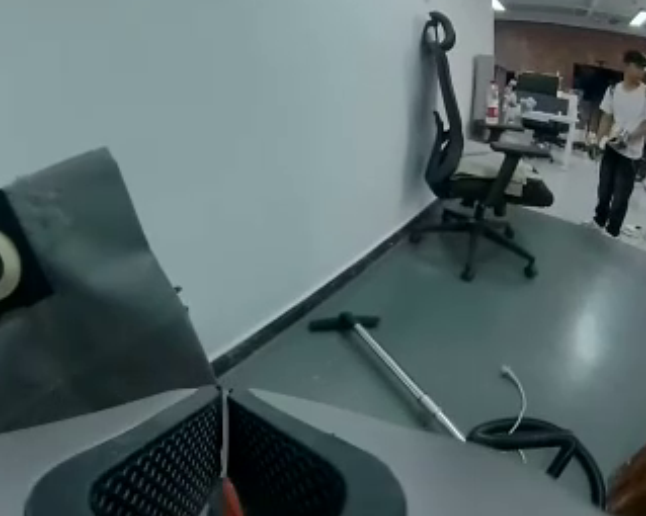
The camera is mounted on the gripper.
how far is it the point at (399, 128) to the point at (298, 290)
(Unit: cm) Around 84.7 centimetres.
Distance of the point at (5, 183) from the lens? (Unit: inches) Around 12.5 inches.
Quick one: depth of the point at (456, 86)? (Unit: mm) Around 1855 millimetres.
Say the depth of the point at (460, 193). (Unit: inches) Around 55.4 inches.
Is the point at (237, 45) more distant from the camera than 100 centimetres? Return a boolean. False
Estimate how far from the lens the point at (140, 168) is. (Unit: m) Around 0.518 metres.
